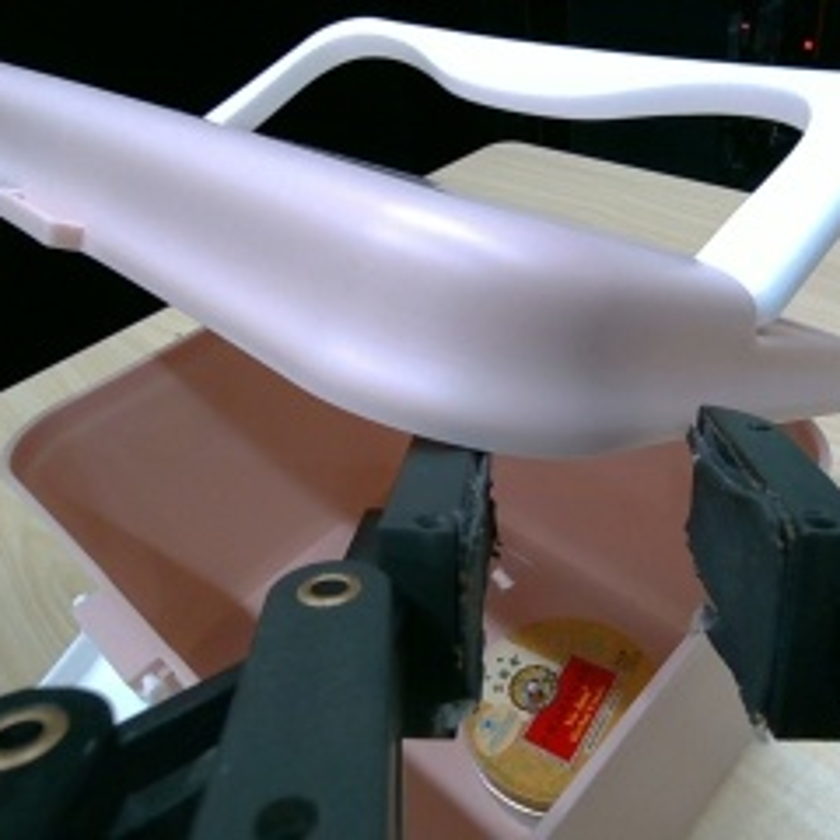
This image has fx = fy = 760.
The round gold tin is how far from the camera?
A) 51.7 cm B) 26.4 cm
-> B) 26.4 cm
